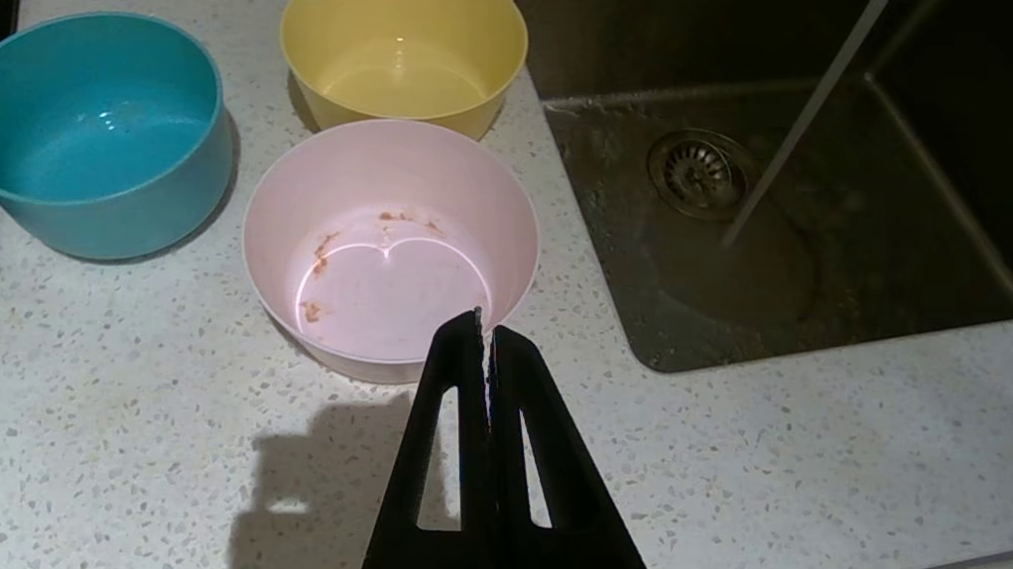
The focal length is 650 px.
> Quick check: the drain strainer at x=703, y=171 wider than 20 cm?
no
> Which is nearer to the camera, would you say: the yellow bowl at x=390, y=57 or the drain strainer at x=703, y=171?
the yellow bowl
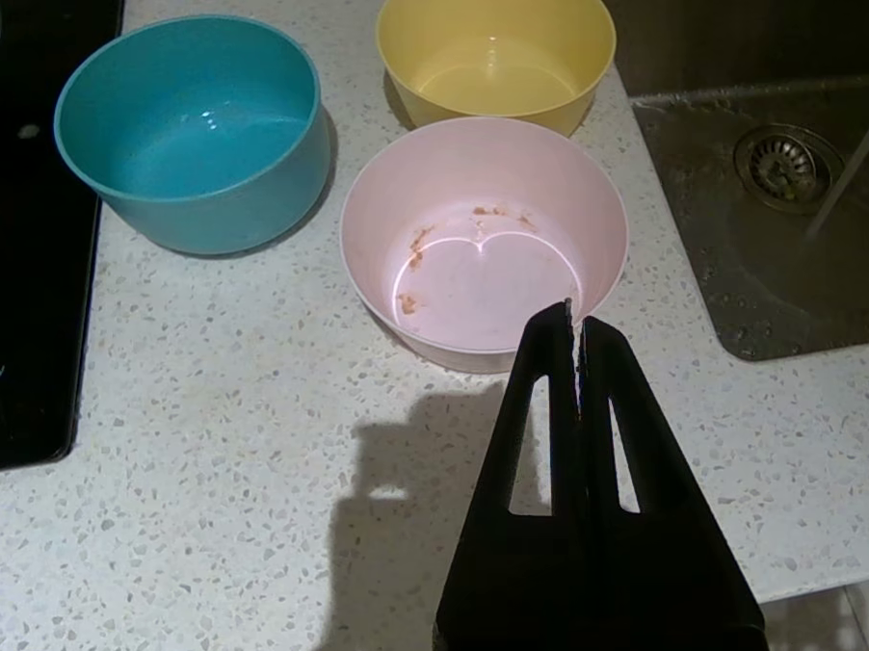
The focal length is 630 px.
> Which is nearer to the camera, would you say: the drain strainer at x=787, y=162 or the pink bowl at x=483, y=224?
the pink bowl
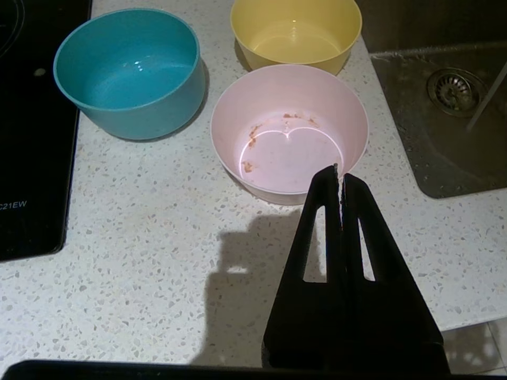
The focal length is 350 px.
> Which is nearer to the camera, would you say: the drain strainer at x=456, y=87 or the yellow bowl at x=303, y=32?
the yellow bowl
